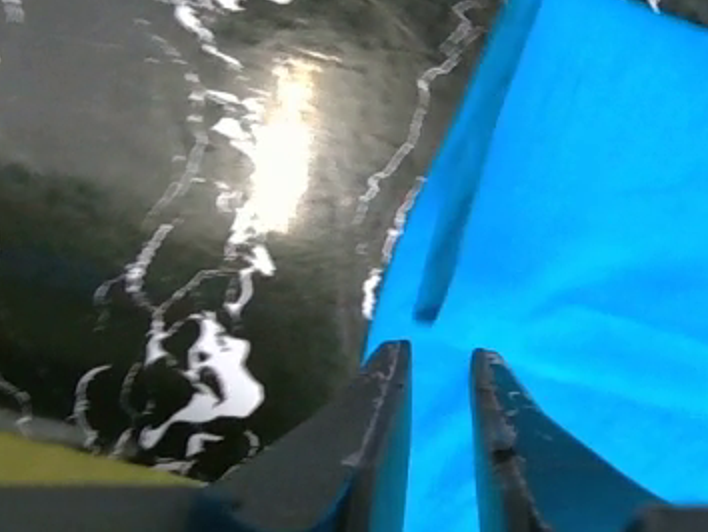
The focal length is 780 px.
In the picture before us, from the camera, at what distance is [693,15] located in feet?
0.688

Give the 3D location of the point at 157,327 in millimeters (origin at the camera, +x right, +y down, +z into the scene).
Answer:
(-64, 20, 268)

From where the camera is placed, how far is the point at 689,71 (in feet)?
0.674

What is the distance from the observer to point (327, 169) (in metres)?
0.241

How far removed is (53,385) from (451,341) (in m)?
0.139

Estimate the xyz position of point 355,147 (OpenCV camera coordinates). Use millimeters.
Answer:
(1, -36, 237)

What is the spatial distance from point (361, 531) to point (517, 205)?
168mm

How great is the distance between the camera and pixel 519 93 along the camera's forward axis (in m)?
0.216

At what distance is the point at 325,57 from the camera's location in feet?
0.753

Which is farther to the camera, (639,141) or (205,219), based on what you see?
(205,219)

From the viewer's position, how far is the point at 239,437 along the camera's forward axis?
0.916ft

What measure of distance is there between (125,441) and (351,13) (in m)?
0.168

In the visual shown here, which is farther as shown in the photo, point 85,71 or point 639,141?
point 85,71

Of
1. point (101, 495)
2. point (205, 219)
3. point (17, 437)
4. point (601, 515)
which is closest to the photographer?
point (101, 495)

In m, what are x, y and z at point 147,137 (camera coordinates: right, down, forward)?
(-0.062, -0.039, 0.246)

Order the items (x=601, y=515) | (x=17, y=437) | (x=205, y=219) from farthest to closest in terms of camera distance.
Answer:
(x=17, y=437) > (x=205, y=219) > (x=601, y=515)

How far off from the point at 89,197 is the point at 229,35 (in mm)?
69

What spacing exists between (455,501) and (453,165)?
122mm

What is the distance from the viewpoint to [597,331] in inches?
9.27

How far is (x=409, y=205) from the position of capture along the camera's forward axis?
24.1cm

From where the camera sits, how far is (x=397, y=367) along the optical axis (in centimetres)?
12.8

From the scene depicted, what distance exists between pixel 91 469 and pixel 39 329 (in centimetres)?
5.1

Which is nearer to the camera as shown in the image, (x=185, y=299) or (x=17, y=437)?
(x=185, y=299)
